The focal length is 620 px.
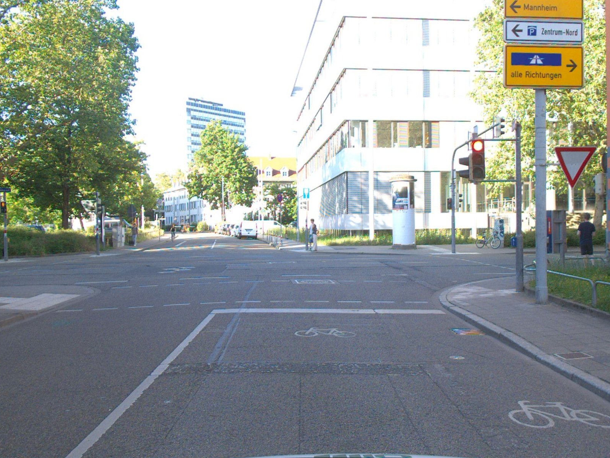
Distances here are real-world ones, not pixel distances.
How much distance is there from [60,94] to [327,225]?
91.8ft

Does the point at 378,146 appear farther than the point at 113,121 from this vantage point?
Yes

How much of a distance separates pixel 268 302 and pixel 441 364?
571 cm

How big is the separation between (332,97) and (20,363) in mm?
49487

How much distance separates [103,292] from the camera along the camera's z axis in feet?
52.0

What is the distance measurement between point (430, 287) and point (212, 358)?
922cm

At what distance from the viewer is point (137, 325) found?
10111 mm

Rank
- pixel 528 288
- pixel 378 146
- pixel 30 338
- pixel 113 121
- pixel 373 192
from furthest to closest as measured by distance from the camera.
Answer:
pixel 378 146 > pixel 373 192 > pixel 113 121 > pixel 528 288 > pixel 30 338

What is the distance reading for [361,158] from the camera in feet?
154

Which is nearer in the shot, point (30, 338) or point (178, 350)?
point (178, 350)

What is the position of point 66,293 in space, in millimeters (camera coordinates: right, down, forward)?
(-5899, 1517, 15520)

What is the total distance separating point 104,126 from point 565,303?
1176 inches

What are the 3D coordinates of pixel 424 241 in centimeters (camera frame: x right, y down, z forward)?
(784, 77, 4013)

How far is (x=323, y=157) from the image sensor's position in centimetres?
6195

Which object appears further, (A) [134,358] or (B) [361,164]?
(B) [361,164]

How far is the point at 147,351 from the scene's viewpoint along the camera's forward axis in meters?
7.91

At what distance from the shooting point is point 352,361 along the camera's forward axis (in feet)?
23.4

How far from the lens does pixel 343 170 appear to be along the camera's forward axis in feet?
157

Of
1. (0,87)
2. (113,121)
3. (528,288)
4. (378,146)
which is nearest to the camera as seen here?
(528,288)

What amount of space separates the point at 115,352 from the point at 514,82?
26.2 ft

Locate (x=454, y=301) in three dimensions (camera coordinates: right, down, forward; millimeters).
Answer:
(3066, 1415, 12548)

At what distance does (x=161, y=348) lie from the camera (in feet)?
26.3

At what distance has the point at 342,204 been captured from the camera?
163 ft
